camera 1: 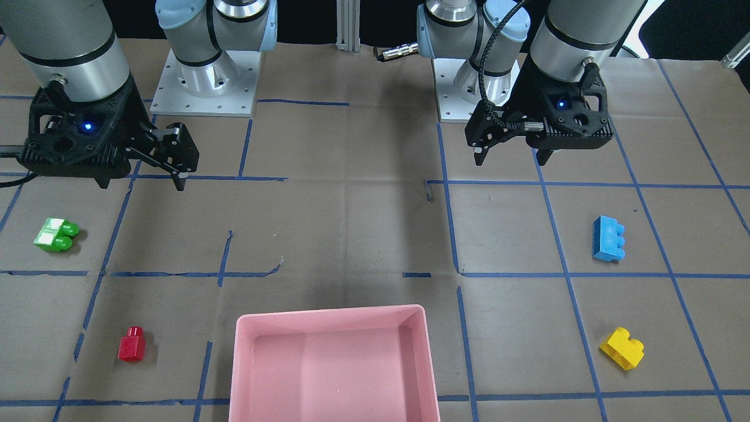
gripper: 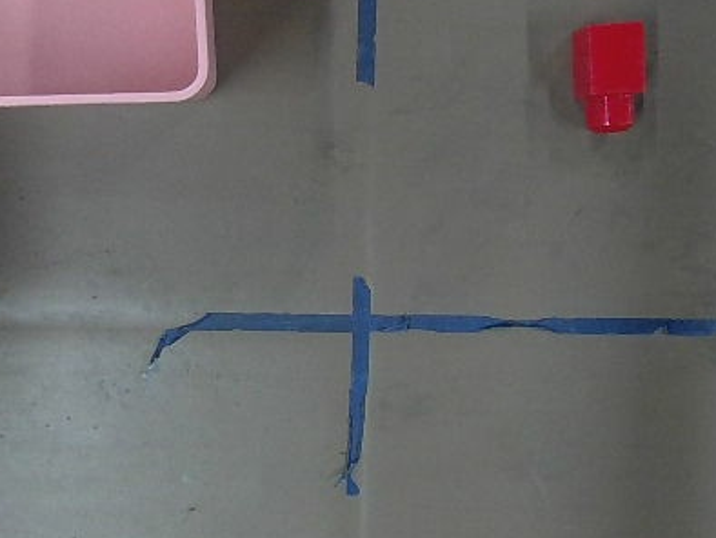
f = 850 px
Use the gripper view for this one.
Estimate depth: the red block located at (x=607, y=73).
~44.1 centimeters
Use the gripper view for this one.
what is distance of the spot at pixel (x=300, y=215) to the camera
~47.5 centimeters
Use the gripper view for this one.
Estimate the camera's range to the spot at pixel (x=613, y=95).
~44.5 centimeters
